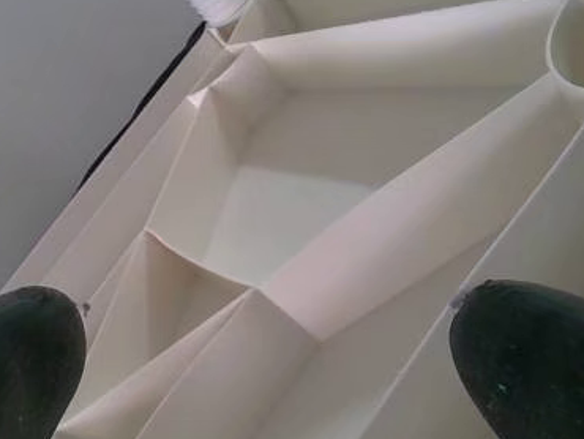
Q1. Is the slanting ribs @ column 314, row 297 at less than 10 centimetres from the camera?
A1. No.

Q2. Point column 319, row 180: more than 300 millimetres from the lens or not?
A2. No.

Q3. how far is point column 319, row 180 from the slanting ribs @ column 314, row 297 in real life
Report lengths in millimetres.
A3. 82 millimetres.

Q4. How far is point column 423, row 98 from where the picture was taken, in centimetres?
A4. 24.5 centimetres.

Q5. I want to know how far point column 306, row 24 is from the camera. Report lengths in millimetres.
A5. 348 millimetres.

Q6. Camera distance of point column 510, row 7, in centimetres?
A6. 20.7 centimetres.

